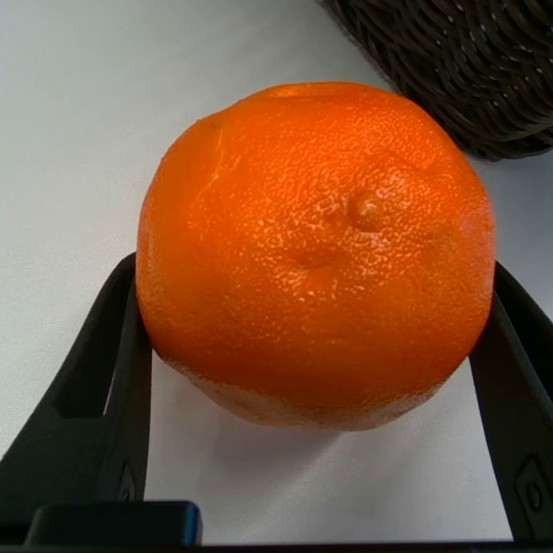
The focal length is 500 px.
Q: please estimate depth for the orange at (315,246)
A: 3.0 inches.
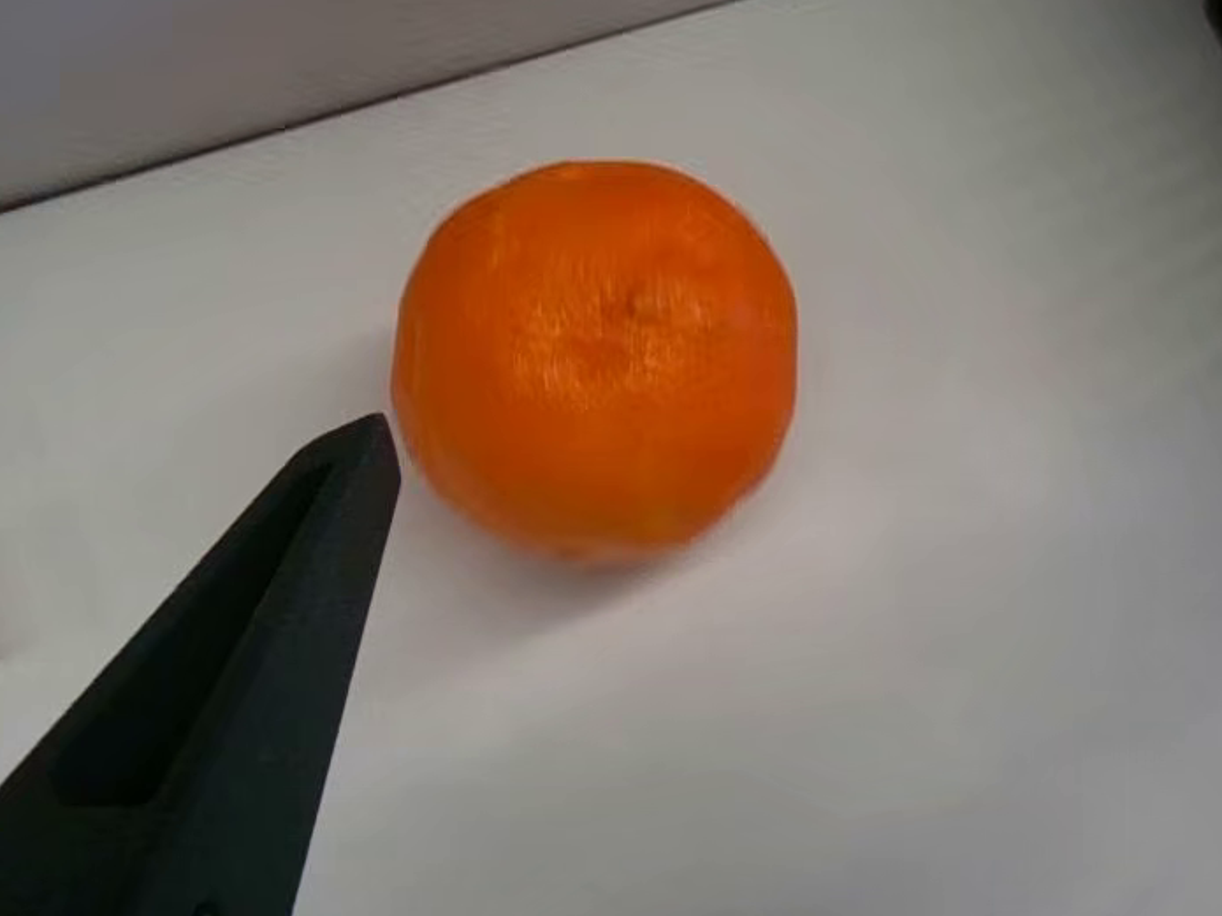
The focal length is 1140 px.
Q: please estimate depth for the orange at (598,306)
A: 7.3 inches.
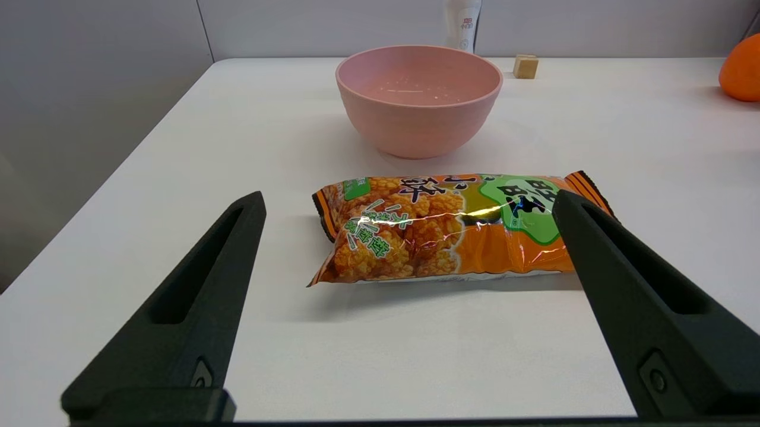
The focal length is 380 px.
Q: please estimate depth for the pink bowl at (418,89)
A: 16.3 inches.
